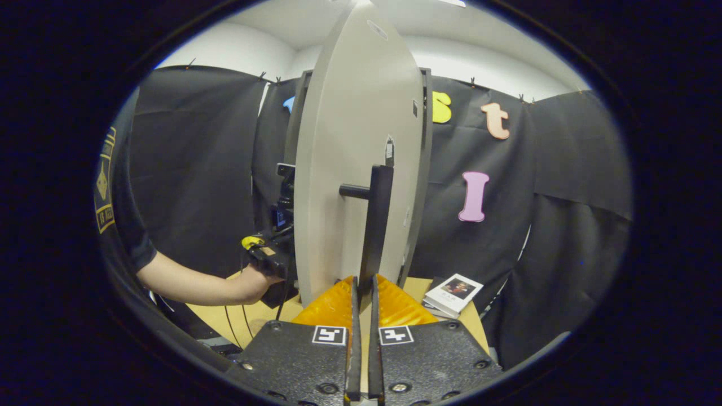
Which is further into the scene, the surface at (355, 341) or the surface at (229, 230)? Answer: the surface at (229, 230)
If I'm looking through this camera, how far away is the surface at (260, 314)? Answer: approximately 0.483m
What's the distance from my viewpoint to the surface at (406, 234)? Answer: approximately 0.457m
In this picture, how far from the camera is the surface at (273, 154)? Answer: approximately 0.995m
